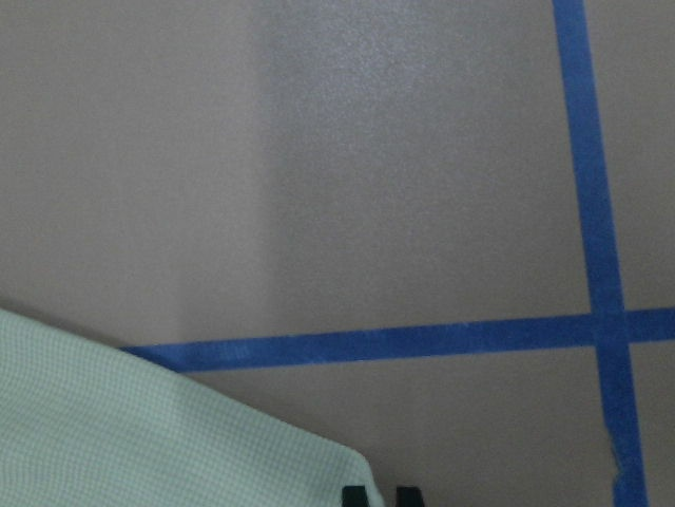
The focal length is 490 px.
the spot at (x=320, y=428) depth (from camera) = 0.16 m
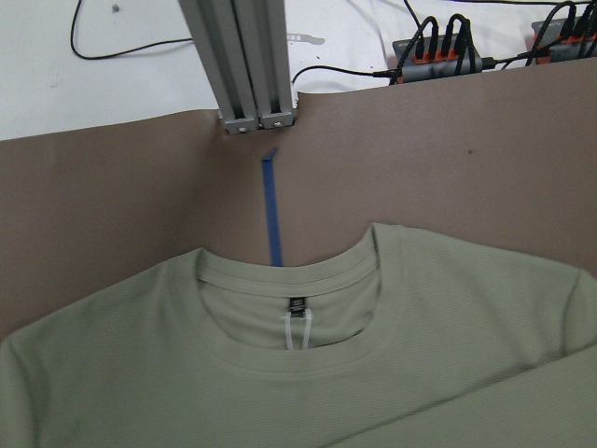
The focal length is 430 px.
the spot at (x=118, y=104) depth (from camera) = 0.54 m
